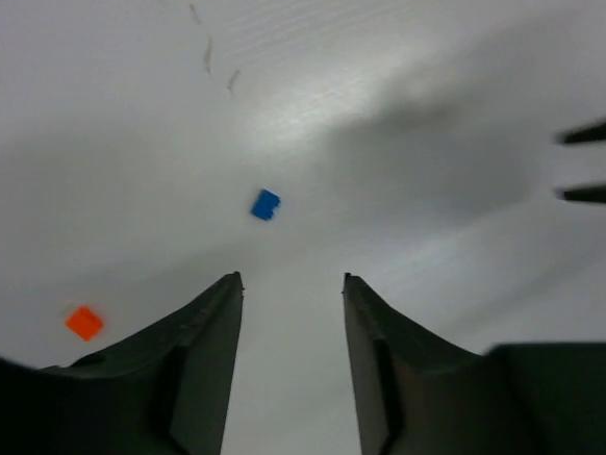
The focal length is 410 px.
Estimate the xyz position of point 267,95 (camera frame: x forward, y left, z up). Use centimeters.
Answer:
(22.7, 2.0, 7.3)

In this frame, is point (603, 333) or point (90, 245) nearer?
point (90, 245)

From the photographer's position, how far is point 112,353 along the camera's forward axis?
78 mm

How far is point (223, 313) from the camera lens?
11.5 centimetres

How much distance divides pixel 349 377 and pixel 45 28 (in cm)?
26.0

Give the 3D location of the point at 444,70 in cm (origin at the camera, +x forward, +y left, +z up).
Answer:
(24.9, -8.6, 9.6)

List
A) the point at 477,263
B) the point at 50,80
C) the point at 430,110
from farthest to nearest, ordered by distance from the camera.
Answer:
the point at 477,263, the point at 430,110, the point at 50,80

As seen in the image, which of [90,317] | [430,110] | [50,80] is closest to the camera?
[50,80]

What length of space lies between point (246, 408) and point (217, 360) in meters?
0.17

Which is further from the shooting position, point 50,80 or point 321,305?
point 321,305

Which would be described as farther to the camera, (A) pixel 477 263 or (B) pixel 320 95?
(A) pixel 477 263

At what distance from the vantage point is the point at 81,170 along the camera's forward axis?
211mm

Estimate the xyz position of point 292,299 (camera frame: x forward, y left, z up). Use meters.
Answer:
(0.252, 0.007, -0.044)

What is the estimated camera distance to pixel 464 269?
27.8cm

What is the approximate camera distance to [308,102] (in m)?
0.23

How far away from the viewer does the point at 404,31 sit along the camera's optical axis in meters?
0.24

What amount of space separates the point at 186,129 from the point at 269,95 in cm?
4.9

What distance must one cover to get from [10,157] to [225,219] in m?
0.11

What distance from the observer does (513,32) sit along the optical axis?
25.5 centimetres

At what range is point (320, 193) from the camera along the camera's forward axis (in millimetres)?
244

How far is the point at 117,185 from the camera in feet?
0.71

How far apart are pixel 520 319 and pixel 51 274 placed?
1.015ft

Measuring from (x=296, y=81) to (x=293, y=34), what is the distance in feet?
0.08
